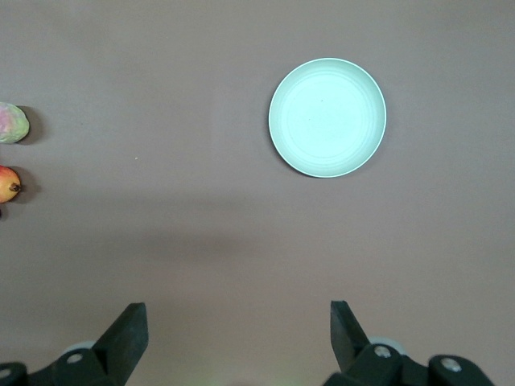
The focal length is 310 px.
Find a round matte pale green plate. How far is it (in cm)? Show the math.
Position in the image: (327, 108)
Endpoints: (327, 58), (327, 177)
Span in pixels = 177 − 58 = 119 px
Actual span ≈ 22.3 cm
Distance = focal length × actual span ÷ span in pixels = 310 × 22.3 ÷ 119 = 58.1 cm
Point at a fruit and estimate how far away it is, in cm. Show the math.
Position in the image: (13, 120)
Endpoints: (14, 105), (14, 141)
Span in pixels = 141 − 105 = 36 px
Actual span ≈ 6.9 cm
Distance = focal length × actual span ÷ span in pixels = 310 × 6.9 ÷ 36 = 59.4 cm
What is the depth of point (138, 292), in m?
0.667
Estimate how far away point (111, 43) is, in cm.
60.6
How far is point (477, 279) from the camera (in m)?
0.643
